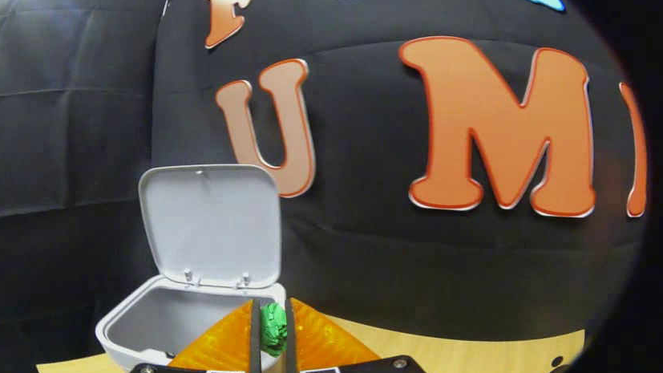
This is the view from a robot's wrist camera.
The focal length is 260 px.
what's the real distance the bin at column 165, row 319 to the green crumpled paper ball at column 272, row 327
a) 16.0 cm
b) 32.0 cm
b)
What is the distance between the camera and the bin at column 165, row 319?
a) 28.3 cm
b) 128.8 cm
c) 60.4 cm
a)
Which sits in front relative to the camera, the surface at column 208, row 197 or the green crumpled paper ball at column 272, row 327?
a) the surface at column 208, row 197
b) the green crumpled paper ball at column 272, row 327
b)
What's the length of the vector from the surface at column 208, row 197 to the surface at column 272, row 271?
a) 25.8 cm
b) 4.4 cm
c) 8.0 cm
d) 14.4 cm
d)
